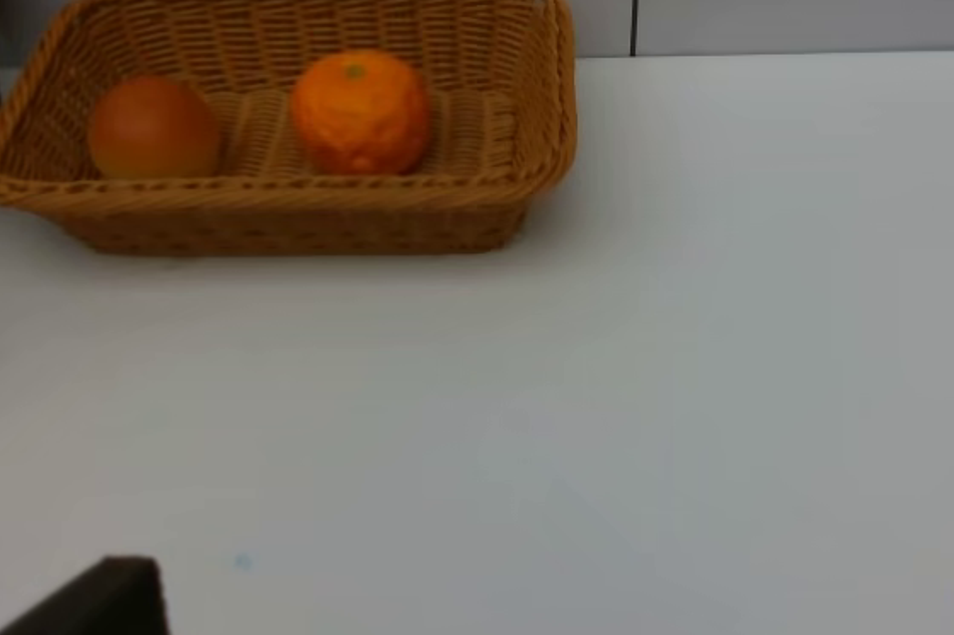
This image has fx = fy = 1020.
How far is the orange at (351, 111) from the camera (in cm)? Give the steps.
Real span ~ 7.3 cm
Edge pixels: (292, 114), (428, 109)
Span in the image = sqrt((428 - 292)**2 + (114 - 109)**2) = 136 px
Depth = focal length * real span / span in the image = 1020 * 7.3 / 136 = 54.8 cm
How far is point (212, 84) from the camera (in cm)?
64.9
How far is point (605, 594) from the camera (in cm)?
41.3
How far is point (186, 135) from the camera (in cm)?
54.8
